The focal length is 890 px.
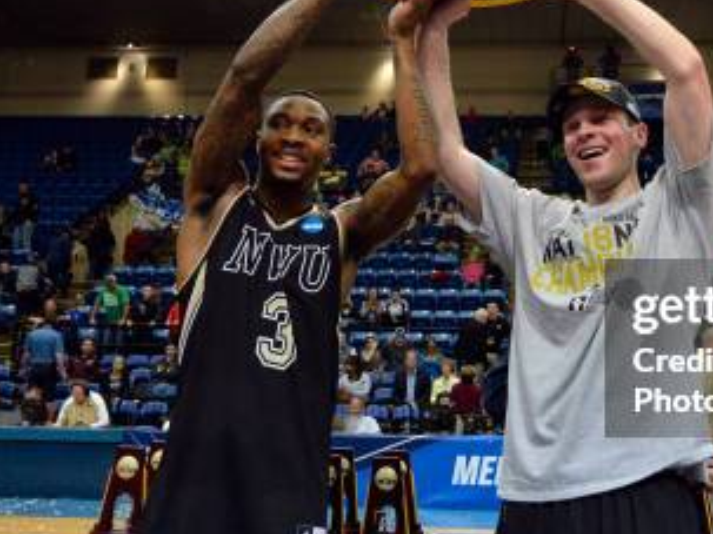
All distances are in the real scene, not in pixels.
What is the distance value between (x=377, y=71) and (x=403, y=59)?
17640mm

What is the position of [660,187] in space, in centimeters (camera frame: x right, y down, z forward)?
(72, -19, 205)

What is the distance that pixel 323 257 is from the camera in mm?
2335

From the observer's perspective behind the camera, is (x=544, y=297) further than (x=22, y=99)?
No

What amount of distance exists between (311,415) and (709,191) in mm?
1063

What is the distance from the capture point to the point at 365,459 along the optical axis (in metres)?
4.93

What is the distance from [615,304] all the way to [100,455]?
7.35 metres

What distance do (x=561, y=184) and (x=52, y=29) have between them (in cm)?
1162

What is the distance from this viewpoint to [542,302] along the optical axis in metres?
2.09

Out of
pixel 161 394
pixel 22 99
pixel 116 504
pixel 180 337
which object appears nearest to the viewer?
pixel 180 337

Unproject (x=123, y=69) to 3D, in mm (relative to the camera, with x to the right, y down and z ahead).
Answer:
(-5257, -4544, 20958)

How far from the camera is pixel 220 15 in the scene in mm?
18194

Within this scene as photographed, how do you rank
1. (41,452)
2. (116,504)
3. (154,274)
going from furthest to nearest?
1. (154,274)
2. (41,452)
3. (116,504)

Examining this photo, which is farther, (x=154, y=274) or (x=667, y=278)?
(x=154, y=274)

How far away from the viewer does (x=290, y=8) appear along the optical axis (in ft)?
7.79

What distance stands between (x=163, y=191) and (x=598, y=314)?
50.2 ft

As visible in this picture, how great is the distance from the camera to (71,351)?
493 inches

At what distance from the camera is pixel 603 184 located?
2151mm

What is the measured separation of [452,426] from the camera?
9.61 metres

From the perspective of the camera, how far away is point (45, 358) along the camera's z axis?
11305 millimetres

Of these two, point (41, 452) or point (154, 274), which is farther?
point (154, 274)

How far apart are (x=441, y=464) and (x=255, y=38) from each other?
3.74 meters

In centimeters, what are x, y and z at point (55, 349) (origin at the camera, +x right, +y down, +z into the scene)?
(-354, 95, 1138)
